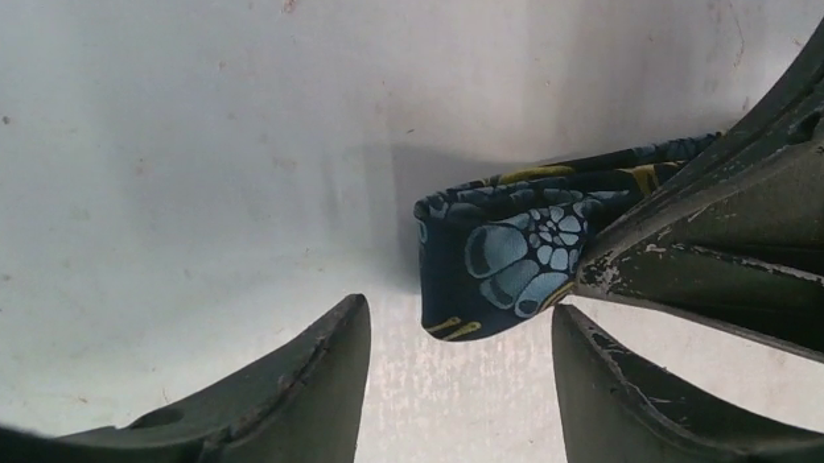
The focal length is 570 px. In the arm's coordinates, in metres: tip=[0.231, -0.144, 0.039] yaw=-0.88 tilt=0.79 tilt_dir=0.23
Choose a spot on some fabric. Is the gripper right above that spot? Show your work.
Fabric: at (509, 226)
Where the gripper would land: (440, 304)
Gap right in the picture ≈ 0.020 m
Gap up in the picture ≈ 0.021 m
Picture right, in the arm's axes = (cos(yaw), sin(yaw)) = (cos(-0.88), sin(-0.88)) = (0.637, -0.771)
Picture up, in the arm's axes = (-sin(yaw), cos(yaw)) = (0.771, 0.637)
Move = gap right × picture right + gap up × picture up = 0.020 × (0.637, -0.771) + 0.021 × (0.771, 0.637) = (0.029, -0.002) m
New position = tip + move = (0.231, -0.144) + (0.029, -0.002) = (0.260, -0.146) m
Distance to move = √(0.029² + (-0.002)²) = 0.029 m
Lined up (within 0.02 m)? 0.029 ≥ 0.02, so no
